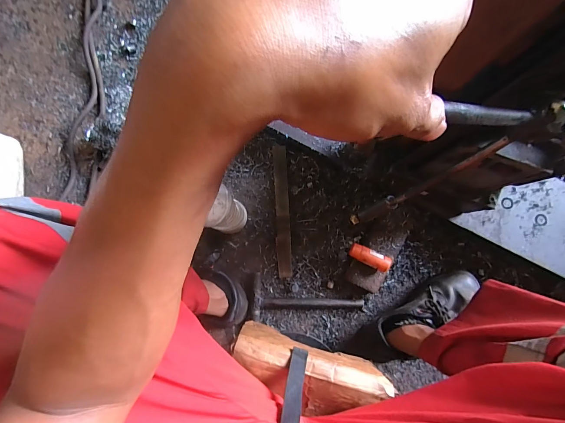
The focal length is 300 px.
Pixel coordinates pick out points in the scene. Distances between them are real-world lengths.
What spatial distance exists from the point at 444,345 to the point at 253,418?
350 mm

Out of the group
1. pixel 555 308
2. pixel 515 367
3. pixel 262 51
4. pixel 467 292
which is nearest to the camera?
pixel 262 51

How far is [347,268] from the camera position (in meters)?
0.709

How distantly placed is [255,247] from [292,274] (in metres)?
0.110

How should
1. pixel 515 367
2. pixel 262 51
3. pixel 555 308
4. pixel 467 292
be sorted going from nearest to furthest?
pixel 262 51 < pixel 515 367 < pixel 555 308 < pixel 467 292

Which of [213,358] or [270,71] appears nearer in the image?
[270,71]

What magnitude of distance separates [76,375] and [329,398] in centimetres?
41.6

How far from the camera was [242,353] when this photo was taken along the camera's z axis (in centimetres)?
46.8

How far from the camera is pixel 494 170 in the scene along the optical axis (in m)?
0.450

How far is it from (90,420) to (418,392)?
41.0cm

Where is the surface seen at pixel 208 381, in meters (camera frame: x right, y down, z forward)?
(-0.089, 0.204, 0.360)

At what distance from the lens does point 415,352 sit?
572 mm

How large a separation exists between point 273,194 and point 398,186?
0.962ft

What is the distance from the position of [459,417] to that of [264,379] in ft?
0.855

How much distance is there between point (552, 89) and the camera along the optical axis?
10.04 inches

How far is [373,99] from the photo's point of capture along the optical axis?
96mm

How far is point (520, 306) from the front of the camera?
47.9cm

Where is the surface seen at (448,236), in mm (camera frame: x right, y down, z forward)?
(402, 62, 726)

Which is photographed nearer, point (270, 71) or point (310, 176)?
point (270, 71)

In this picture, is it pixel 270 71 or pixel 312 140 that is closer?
pixel 270 71

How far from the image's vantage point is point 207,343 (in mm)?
403

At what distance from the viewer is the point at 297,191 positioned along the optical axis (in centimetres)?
72.7

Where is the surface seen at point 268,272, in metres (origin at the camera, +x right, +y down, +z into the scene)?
(-0.034, 0.147, 0.720)
